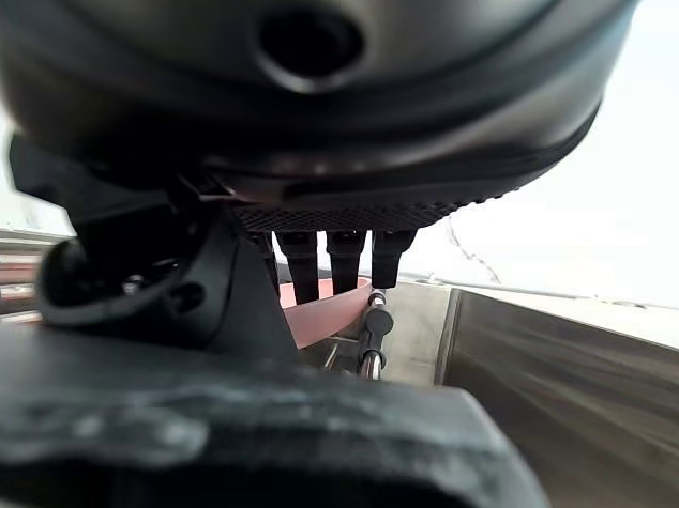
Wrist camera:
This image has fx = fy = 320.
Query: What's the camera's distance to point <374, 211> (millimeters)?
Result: 76 millimeters or so.
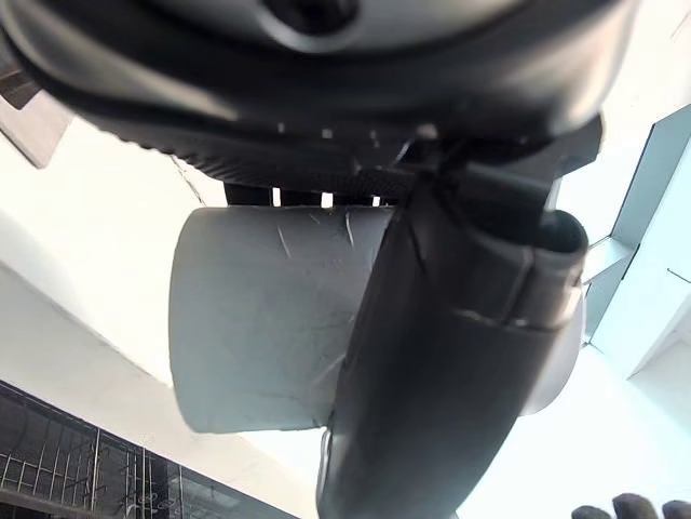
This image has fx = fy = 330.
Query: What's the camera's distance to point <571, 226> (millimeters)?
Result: 51 millimeters or so.
